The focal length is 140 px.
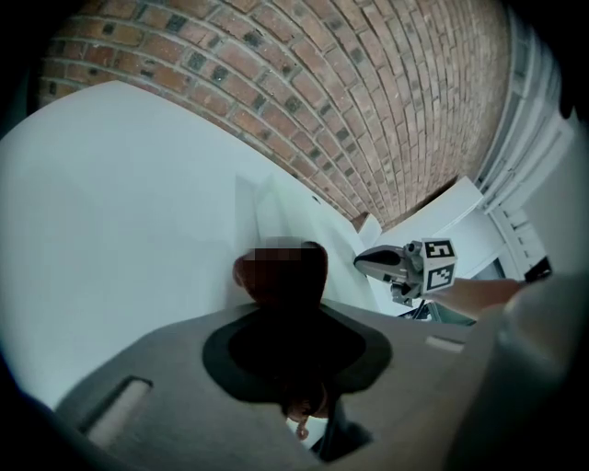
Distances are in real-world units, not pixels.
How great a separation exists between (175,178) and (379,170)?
77.6 centimetres

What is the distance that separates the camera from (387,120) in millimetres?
373

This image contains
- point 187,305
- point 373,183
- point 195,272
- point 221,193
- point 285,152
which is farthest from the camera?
point 373,183

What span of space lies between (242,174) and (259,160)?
0.125 metres

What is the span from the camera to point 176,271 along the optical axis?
10.0cm

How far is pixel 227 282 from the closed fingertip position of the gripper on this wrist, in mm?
80

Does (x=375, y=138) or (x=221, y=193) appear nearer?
(x=221, y=193)

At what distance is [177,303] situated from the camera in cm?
8.7

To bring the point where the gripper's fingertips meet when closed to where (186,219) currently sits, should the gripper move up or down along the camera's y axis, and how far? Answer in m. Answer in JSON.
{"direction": "up", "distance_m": 0.069}

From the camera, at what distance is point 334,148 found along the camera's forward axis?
17.71 inches

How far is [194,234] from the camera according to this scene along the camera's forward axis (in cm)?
13.2

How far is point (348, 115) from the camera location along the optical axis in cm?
34.9

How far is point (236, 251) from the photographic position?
0.162 metres

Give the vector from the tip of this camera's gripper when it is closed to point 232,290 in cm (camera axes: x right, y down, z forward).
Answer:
(-7.2, 0.6, 2.2)

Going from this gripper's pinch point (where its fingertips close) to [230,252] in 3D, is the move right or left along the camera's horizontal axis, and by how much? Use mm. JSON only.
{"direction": "left", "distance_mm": 83}

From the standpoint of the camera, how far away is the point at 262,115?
307 millimetres

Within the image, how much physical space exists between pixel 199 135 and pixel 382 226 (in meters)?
1.496

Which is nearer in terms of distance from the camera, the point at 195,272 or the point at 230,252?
the point at 195,272

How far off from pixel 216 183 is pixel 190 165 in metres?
0.051

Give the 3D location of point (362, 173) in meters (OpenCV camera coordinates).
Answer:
(0.324, -0.283, 0.589)

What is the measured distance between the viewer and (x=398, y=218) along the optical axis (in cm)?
116.0

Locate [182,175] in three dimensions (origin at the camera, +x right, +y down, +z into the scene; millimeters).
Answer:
(-152, -79, 152)

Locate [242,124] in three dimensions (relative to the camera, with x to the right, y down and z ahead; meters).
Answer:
(-0.141, -0.299, 0.312)

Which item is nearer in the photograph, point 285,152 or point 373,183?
point 285,152

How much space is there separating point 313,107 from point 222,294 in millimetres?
482

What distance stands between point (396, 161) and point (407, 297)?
66.3cm

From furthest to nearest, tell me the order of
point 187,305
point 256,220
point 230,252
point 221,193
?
point 256,220 > point 221,193 > point 230,252 > point 187,305
